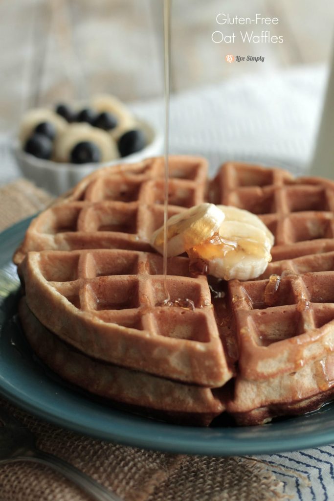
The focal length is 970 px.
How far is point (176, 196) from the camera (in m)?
0.516
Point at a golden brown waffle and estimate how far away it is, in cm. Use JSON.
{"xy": [128, 310], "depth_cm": 43.0}
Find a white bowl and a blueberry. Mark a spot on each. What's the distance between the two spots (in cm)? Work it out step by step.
White bowl: pixel (76, 172), depth ≈ 65.3 cm
Blueberry: pixel (85, 152), depth ≈ 65.4 cm
Offset across the image ≈ 1.5 cm
Depth offset = 65.4 - 65.3 = 0.1 cm
Straight-line distance = √(offset across the image² + depth offset²) = √(1.5² + 0.1²) = 1.5 cm
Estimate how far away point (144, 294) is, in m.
0.438
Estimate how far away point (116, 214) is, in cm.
50.0
